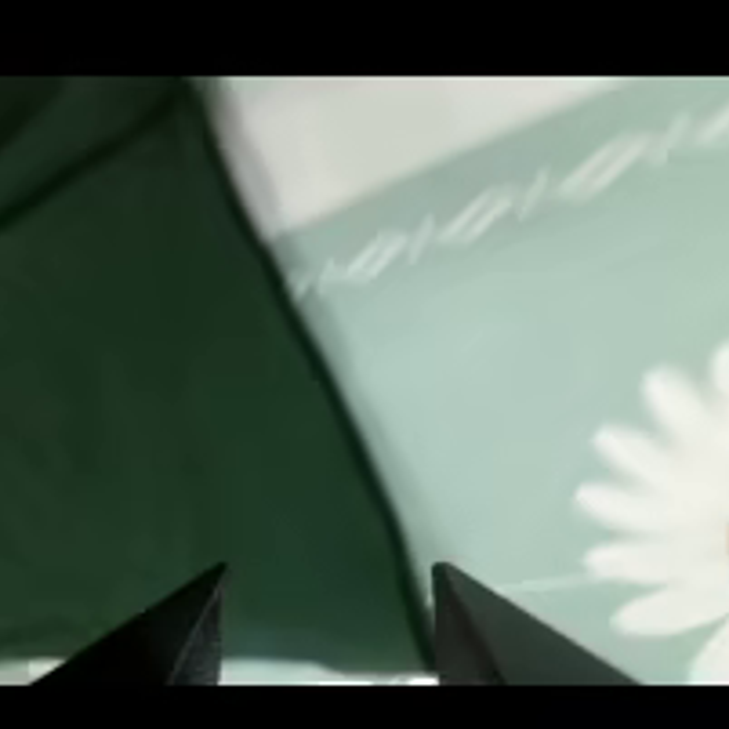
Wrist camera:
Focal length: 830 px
What is the Euclidean distance between the spot at (661,230) and the spot at (310,607)?
A) 7.7 inches
B) 5.4 inches
A
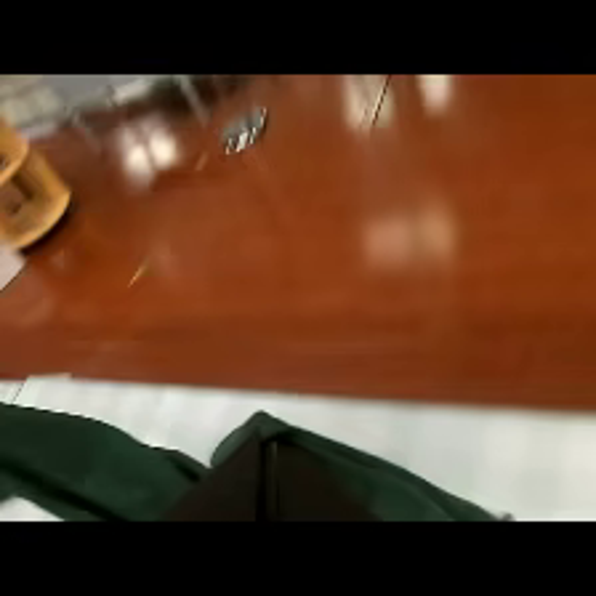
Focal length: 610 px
What is the Euclidean distance between the spot at (232,488) and the spot at (259,450)?
A) 1.3 inches
B) 0.6 inches
A
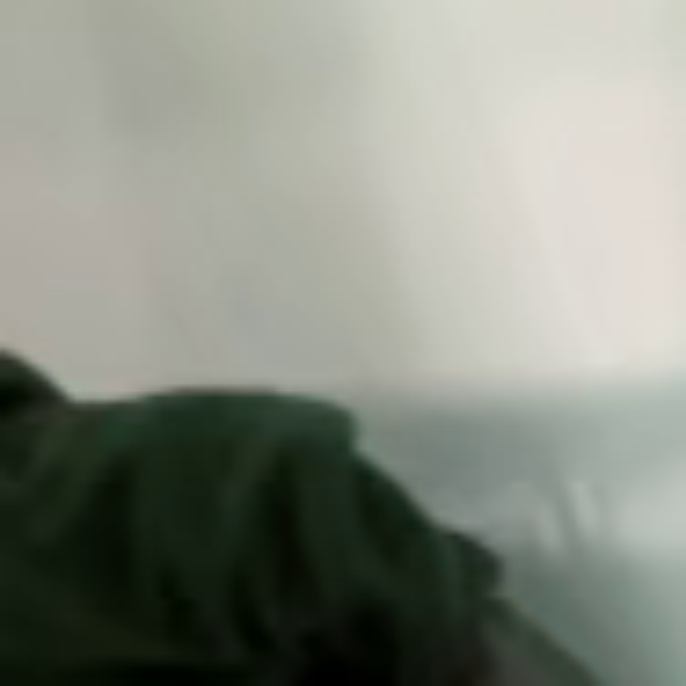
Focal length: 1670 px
What is the Euclidean distance between the spot at (193,186) and the spot at (470,62)?
A) 3.7 inches
B) 7.1 inches
C) 1.9 inches
C
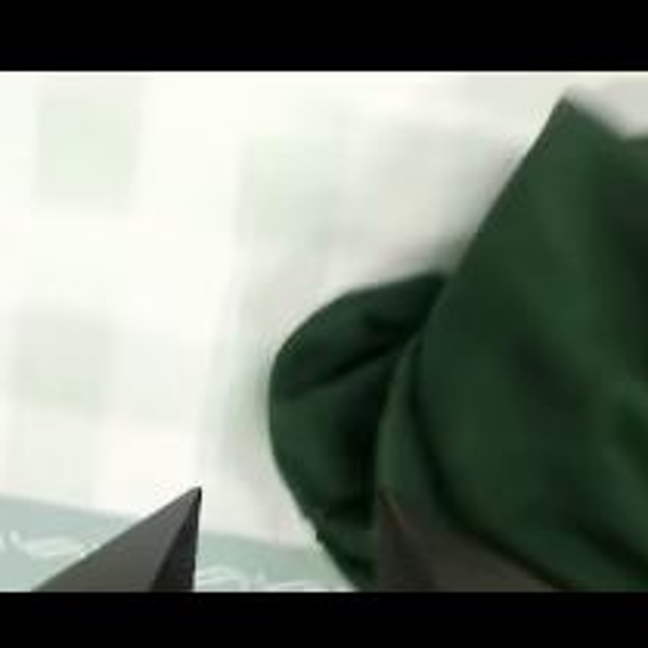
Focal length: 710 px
What is the Euclidean distance between the spot at (147,243) and the spot at (26,351)?
A) 1.4 inches
B) 2.7 inches
C) 5.0 inches
B
